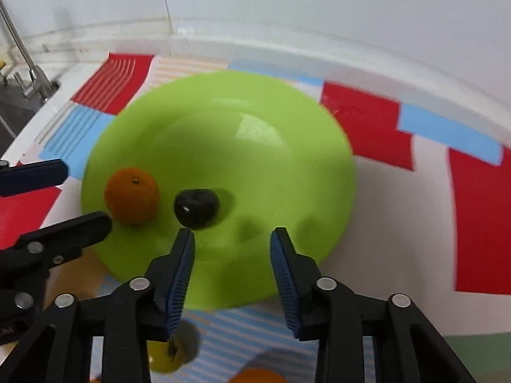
The dark fruit at (x=197, y=207) — how wide is it in reality?
3.1 centimeters

I want to know how far the plate at (x=245, y=137) is from the orange at (x=131, y=190).
10.7 centimeters

Work out how far the plate is from the camera's viewpoint.
22.1 centimeters

